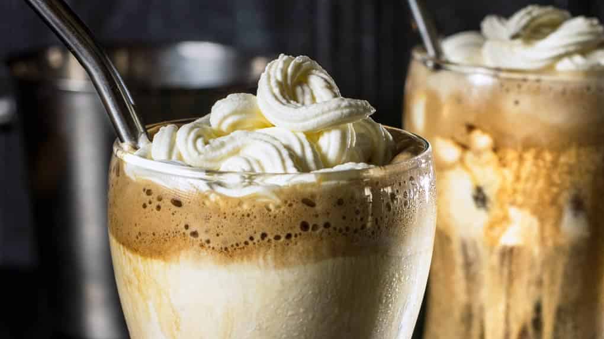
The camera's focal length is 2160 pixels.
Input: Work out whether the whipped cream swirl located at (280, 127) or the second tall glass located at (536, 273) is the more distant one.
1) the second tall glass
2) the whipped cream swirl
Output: 1
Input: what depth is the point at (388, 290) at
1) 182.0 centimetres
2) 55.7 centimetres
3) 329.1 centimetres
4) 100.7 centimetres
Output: 2
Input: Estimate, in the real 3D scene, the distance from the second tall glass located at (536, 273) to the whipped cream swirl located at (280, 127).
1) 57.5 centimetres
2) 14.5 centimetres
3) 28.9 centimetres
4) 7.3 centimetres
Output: 2
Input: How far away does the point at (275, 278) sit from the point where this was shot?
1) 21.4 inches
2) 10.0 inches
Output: 1
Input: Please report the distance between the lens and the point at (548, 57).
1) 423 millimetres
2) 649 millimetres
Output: 2
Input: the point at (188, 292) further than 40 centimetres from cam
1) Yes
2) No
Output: 1
